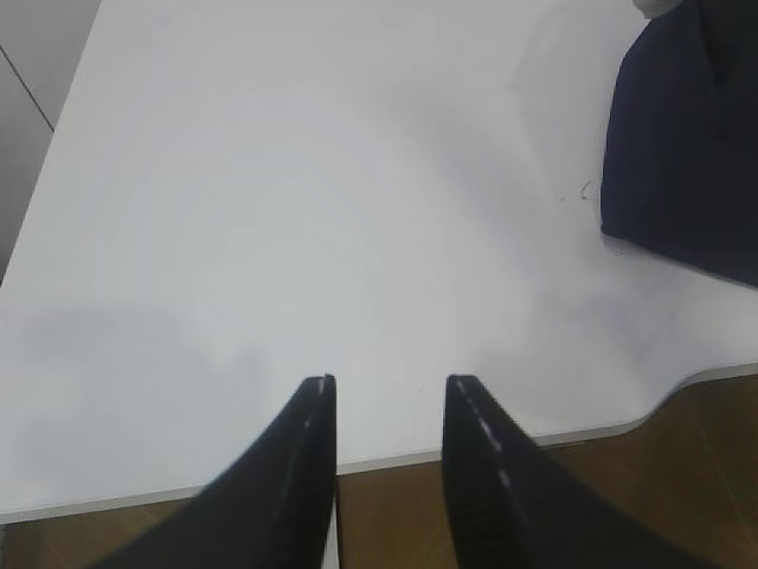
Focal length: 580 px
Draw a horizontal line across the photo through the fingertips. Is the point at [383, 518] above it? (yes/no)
No.
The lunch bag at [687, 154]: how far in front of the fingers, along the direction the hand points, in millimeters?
About 265 millimeters.
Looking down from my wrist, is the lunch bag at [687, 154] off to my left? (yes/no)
No
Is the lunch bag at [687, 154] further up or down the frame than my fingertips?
Up.
